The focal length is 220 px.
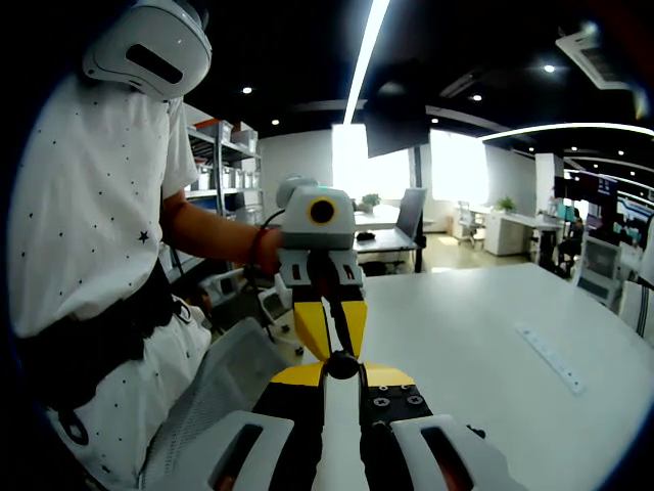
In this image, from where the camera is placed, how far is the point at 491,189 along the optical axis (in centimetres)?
421.2

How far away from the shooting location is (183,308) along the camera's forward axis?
24.4 cm

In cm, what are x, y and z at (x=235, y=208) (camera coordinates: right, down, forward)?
(-147.9, -75.9, 284.0)

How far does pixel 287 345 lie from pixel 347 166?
149.18 inches

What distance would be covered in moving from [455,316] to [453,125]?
17.078ft

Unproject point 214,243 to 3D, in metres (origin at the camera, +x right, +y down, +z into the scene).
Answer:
(-0.204, -0.027, 0.317)

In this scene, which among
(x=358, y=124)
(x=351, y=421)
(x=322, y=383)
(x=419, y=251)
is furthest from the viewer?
(x=358, y=124)

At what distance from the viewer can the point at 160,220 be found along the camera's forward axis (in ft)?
0.988

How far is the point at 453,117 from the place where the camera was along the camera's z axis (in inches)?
129.29

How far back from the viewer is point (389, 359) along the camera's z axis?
0.425 metres

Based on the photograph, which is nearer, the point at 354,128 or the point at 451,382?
the point at 451,382

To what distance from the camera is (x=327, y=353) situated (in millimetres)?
142

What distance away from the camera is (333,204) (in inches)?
8.16

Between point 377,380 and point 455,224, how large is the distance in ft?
16.602

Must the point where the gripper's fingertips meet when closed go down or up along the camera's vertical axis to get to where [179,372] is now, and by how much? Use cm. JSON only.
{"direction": "down", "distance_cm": 6.7}

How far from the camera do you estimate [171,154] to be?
258 mm

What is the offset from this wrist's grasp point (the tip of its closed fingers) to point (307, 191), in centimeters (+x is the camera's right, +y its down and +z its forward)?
(-3.3, -12.8, 7.6)

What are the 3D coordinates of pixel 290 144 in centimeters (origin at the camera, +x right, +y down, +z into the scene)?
(-100.8, -249.6, 413.1)

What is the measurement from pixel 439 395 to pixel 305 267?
0.343 metres

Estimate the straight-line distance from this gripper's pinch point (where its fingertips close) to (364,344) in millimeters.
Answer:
386

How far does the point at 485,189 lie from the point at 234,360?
582.2cm

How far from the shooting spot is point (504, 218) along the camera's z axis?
291.8cm

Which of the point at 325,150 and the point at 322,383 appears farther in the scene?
the point at 325,150

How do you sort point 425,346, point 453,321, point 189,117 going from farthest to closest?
point 189,117
point 453,321
point 425,346

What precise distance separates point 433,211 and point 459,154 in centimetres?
157.2

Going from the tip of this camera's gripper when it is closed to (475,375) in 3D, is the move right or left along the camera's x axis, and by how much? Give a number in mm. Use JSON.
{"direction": "right", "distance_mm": 279}

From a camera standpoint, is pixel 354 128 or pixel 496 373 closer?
pixel 496 373
